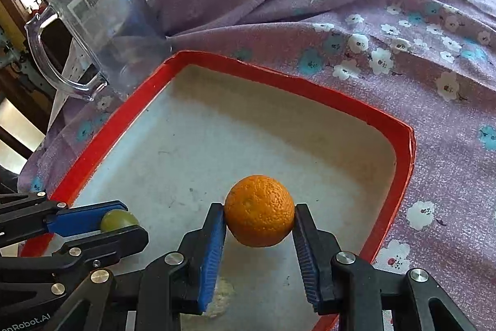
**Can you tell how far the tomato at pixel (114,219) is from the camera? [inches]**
around 5.4 in

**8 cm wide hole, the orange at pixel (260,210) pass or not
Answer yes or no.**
yes

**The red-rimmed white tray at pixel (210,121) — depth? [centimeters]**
around 19.4 cm

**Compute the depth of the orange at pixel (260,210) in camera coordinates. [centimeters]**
around 10.7 cm

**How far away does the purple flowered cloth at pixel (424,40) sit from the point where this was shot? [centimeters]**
around 20.4 cm

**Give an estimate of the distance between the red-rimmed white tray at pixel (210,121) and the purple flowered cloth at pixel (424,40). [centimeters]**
around 23.1 cm

